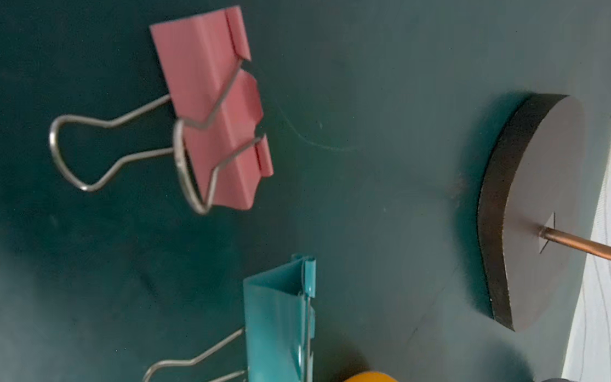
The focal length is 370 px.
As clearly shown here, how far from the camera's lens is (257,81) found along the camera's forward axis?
0.13 metres

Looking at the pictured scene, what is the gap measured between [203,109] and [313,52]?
0.05m

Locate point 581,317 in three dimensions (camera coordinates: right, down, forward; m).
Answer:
(0.421, 0.182, 0.545)

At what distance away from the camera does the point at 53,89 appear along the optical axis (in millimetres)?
94

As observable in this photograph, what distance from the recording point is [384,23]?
157 millimetres

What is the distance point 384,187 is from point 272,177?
6.7 cm

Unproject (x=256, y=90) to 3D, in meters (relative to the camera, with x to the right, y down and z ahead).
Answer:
(-0.015, -0.029, 0.118)

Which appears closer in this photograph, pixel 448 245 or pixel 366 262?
pixel 366 262

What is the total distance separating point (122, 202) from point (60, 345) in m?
0.04

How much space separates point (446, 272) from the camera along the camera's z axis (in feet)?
0.80

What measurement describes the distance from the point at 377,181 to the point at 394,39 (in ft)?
0.19

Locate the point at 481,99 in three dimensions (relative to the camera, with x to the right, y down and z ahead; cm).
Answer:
(10.2, -4.9, 21.6)

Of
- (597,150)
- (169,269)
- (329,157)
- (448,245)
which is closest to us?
(169,269)

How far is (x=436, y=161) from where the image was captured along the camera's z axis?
20.4 centimetres

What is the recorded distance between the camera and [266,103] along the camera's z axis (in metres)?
0.13

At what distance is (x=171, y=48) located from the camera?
0.332 ft

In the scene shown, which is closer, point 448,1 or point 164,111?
point 164,111

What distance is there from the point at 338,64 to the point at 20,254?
11.9 centimetres

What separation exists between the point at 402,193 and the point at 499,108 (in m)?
0.09

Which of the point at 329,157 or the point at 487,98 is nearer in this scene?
the point at 329,157

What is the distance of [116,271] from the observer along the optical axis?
113mm

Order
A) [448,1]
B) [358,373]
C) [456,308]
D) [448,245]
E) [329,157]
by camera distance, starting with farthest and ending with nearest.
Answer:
[456,308] → [448,245] → [358,373] → [448,1] → [329,157]

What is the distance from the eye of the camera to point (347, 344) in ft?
0.64
